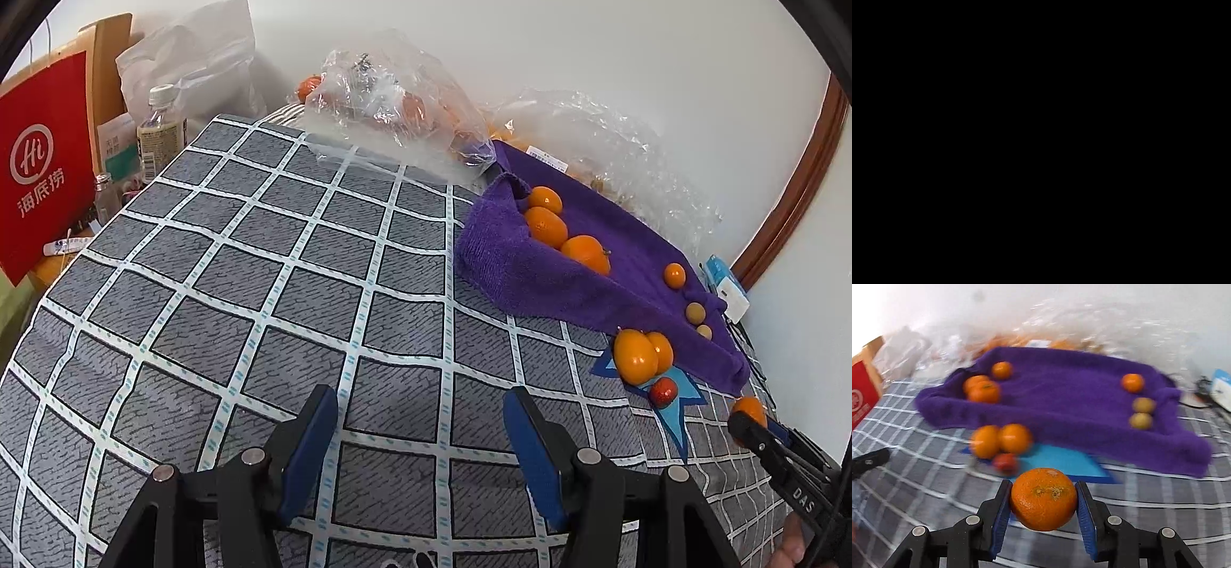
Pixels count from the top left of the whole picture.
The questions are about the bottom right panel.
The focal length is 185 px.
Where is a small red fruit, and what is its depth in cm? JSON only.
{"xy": [1005, 464], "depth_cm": 16.8}
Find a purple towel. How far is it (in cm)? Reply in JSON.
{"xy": [1070, 402], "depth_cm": 25.2}
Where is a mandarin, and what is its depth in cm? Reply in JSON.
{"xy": [1044, 500], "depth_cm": 9.3}
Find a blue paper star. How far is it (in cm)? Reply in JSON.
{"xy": [1064, 464], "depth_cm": 18.6}
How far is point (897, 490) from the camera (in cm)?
15.5
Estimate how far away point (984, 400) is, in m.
0.22
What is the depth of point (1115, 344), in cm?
33.1
